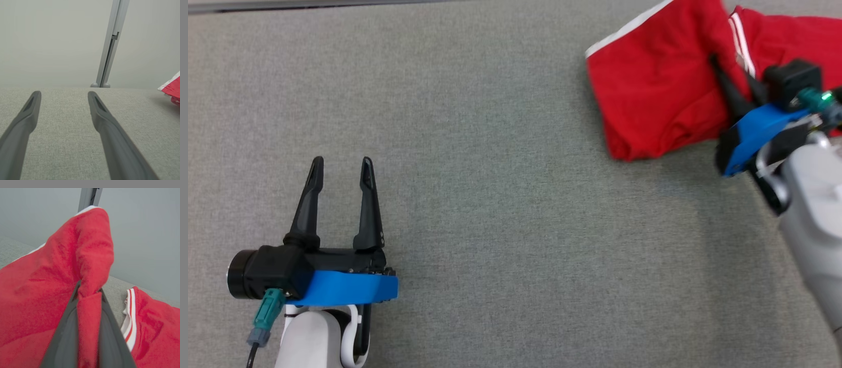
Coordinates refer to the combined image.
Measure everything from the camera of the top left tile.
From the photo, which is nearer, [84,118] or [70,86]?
[84,118]

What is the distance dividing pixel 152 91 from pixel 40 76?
1.593 ft

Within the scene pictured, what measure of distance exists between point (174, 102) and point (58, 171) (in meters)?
0.308

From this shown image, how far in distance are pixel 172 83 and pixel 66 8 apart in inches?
17.87

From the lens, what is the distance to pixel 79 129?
207 mm

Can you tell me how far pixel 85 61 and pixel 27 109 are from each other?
56.0 cm

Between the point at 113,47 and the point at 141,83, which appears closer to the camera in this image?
the point at 113,47

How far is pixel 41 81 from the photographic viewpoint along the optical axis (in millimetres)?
615

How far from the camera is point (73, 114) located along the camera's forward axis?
0.240m

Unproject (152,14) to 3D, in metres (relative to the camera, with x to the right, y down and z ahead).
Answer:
(0.277, -0.334, 0.575)

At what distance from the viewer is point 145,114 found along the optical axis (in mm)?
277

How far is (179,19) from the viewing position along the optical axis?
616 mm

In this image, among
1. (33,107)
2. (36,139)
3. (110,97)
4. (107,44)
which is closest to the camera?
(33,107)

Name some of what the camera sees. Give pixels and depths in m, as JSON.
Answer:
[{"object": "pale metal post", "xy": [112, 42], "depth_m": 0.615}]

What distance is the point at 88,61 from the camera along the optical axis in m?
0.617

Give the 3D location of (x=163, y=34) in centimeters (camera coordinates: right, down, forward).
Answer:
(35.0, -26.9, 63.6)

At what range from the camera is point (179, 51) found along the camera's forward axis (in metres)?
0.708

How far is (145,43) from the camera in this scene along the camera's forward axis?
641mm
